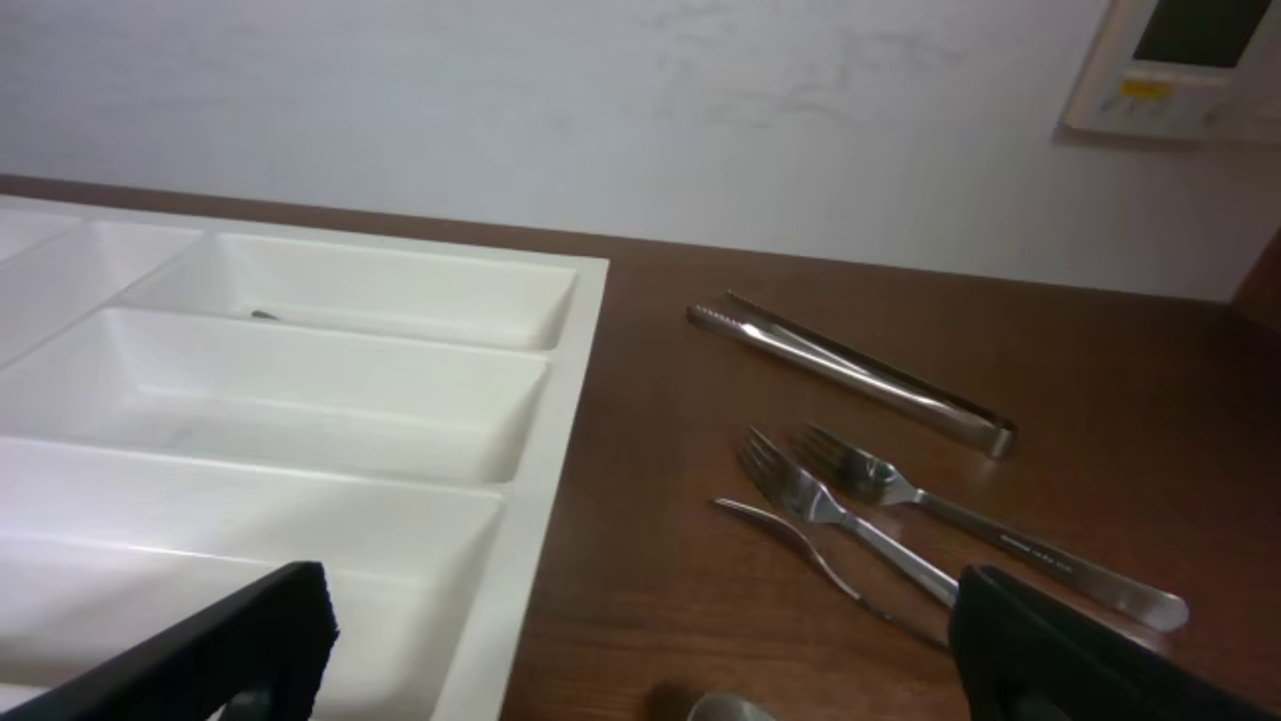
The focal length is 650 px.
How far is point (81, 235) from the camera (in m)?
0.41
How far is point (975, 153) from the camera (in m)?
0.56
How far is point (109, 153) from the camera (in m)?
0.59
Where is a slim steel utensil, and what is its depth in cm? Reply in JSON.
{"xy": [767, 331], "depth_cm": 47.0}
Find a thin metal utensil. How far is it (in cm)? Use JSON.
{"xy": [785, 531], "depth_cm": 31.6}
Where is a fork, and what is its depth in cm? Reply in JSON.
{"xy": [865, 477], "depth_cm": 34.4}
